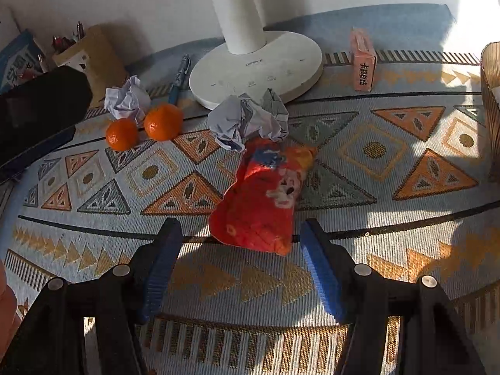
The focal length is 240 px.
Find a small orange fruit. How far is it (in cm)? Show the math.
Pixel: (163, 121)
Edge pixels: (145, 131), (183, 114)
Apparent size = sqrt((183 - 145)^2 + (131 - 114)^2) = 42 px
Physical size ≈ 4.2 cm
Depth = focal length * physical size / apparent size = 240 * 4.2 / 42 = 24.0 cm
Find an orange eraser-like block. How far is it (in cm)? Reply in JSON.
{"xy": [362, 49], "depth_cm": 17.8}
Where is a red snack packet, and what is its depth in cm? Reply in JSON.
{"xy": [254, 214], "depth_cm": 14.3}
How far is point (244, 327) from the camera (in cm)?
12.1
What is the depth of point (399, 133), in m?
0.168
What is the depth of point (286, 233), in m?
0.132
